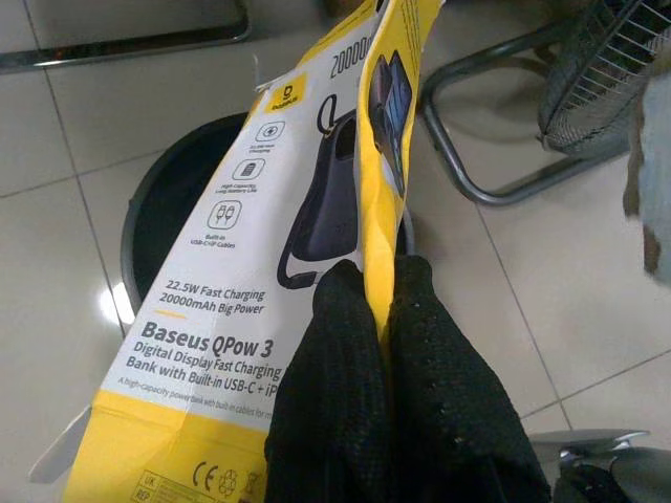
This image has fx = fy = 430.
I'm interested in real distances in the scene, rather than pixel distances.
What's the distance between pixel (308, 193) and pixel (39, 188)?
60.4 centimetres
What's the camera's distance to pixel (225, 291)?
14.4 centimetres
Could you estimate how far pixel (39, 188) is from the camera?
58.7 centimetres
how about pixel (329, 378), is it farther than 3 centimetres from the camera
yes
